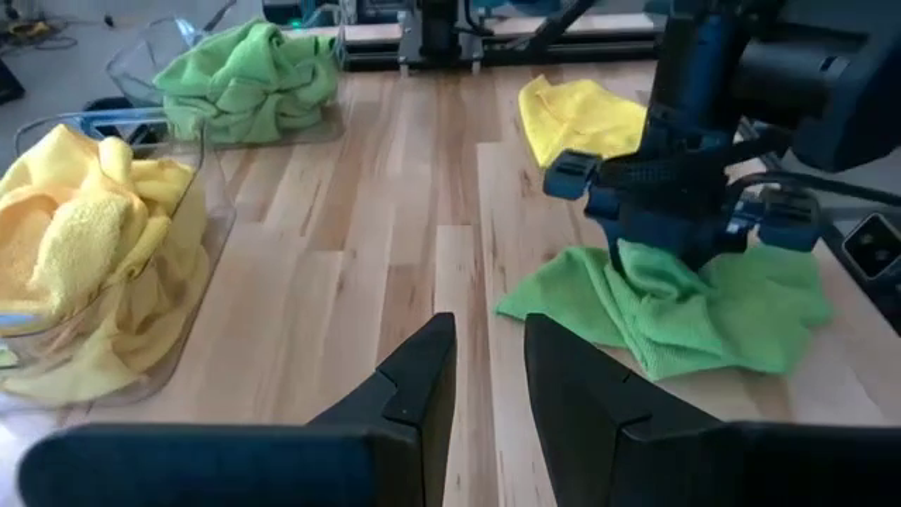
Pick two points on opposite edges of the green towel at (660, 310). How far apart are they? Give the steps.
Physical size ≈ 26.4 cm
Endpoints: (497, 306), (829, 316)
Size in pixels = √((829 - 497)² + (316 - 306)²) = 332 px
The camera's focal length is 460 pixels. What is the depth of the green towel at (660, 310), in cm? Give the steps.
Depth = focal length · physical size / size in pixels = 460 · 26.4 / 332 = 36.6 cm
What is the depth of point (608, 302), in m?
0.36
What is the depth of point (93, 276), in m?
0.28
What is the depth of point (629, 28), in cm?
72.4
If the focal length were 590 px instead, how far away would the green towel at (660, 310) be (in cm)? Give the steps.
Depth = focal length · physical size / size in pixels = 590 · 26.4 / 332 = 46.9 cm
